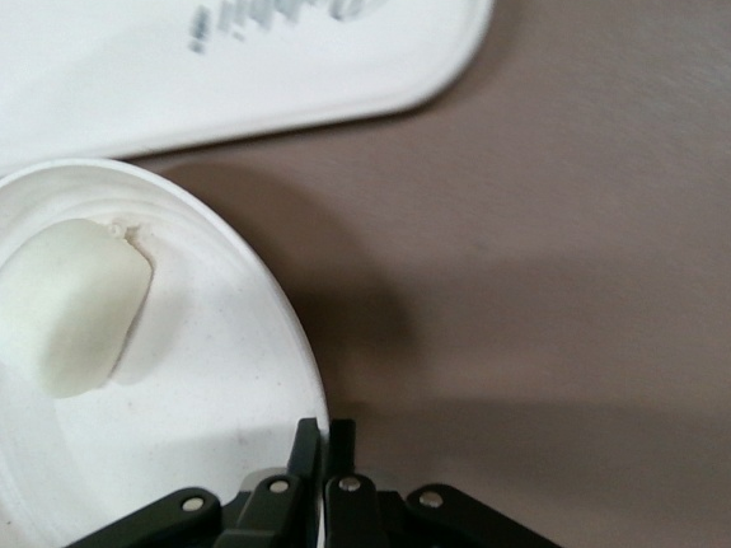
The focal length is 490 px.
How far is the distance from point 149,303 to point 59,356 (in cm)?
3.3

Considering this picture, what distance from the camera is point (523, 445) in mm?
164

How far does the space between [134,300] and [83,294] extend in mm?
18

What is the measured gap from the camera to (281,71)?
176 mm

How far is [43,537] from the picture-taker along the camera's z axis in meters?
0.203

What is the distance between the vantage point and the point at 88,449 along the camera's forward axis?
20.2cm

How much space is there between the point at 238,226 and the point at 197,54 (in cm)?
6.9

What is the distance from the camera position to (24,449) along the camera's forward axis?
0.679 feet

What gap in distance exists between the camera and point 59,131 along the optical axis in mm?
220

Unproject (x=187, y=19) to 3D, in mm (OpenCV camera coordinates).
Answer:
(-70, -100, 189)

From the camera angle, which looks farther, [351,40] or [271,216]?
[271,216]

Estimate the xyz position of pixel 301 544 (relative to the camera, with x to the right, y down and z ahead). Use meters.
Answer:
(-0.015, 0.064, 0.117)

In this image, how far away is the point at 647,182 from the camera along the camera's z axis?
14.2 cm

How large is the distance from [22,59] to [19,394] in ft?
0.505

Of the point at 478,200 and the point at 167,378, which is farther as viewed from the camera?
the point at 167,378

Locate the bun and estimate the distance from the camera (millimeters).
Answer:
[64,304], 161 millimeters

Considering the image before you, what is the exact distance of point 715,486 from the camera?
14.5 cm
